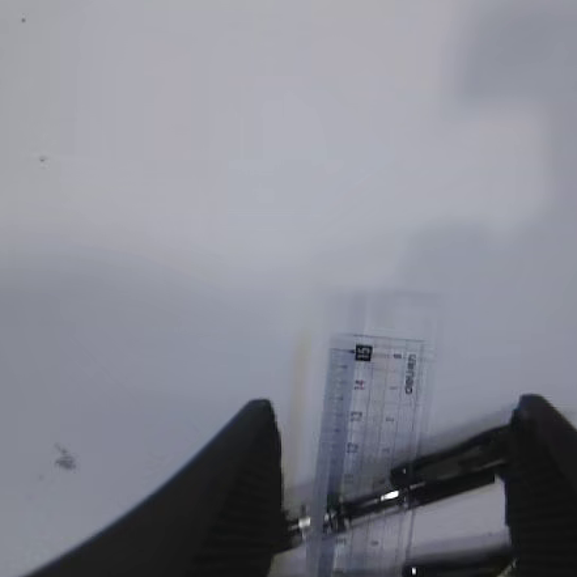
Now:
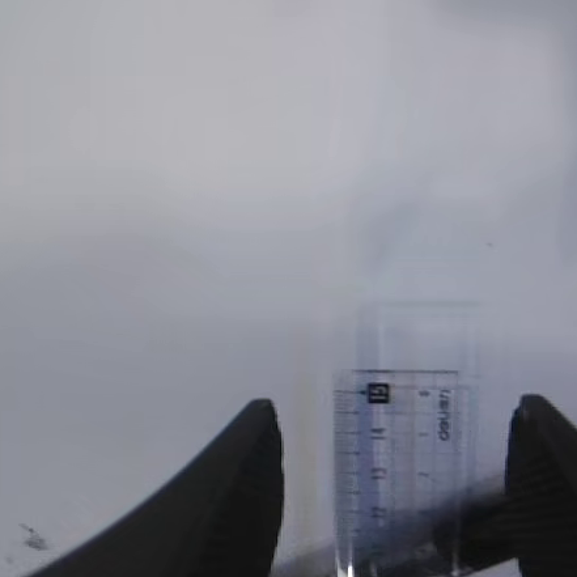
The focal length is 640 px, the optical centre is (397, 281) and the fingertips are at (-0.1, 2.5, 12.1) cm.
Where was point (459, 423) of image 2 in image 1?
[421, 381]
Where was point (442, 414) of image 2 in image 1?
[409, 373]
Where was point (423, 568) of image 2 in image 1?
[382, 502]
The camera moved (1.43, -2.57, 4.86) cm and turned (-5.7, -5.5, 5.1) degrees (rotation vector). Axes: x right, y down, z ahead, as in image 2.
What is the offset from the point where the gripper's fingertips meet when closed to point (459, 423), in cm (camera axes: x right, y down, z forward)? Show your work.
Match in image 1: (421, 381)
Lens distortion: small
Without the rotation = (421, 381) rotated by (5.7, 5.5, -5.1) degrees = (488, 312)
Parallax in y = 312 - 423 = -111 px
Pixels from centre = 312 - 281 = 31 px
Depth = (focal length · move down - pixels from centre · move ahead) / parallax = (640 · (-2.57) - 31 · 4.86) / (-111) = (-1644.8 - 150.66) / (-111) = -1795.46 / (-111) = 16.2 cm
Right of the camera = (x - centre x) · depth / focal length = (459 - 397) · 16.2 / 640 = 1.6 cm
Down from the camera = (y - centre y) · depth / focal length = (423 - 281) · 16.2 / 640 = 3.6 cm
From the fingertips = (right, down, depth) - fingertips = (1.6, 3.6, 16.2) - (-0.1, 2.5, 12.1) = (1.7, 1.1, 4.1) cm
Would closing now pinch that exact spot? no
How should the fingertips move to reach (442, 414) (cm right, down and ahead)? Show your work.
Match in image 1: (409, 373)
Lens distortion: small
Without the rotation = (409, 373) rotated by (5.7, 5.5, -5.1) degrees = (476, 305)
Parallax in y = 305 - 414 = -109 px
Pixels from centre = 305 - 281 = 24 px
Depth = (focal length · move down - pixels from centre · move ahead) / parallax = (640 · (-2.57) - 24 · 4.86) / (-109) = (-1644.8 - 116.64) / (-109) = -1761.44 / (-109) = 16.2 cm
Right of the camera = (x - centre x) · depth / focal length = (442 - 397) · 16.2 / 640 = 1.1 cm
Down from the camera = (y - centre y) · depth / focal length = (414 - 281) · 16.2 / 640 = 3.4 cm
From the fingertips = (right, down, depth) - fingertips = (1.1, 3.4, 16.2) - (-0.1, 2.5, 12.1) = (1.2, 0.9, 4.1) cm
Would closing now pinch that exact spot? no
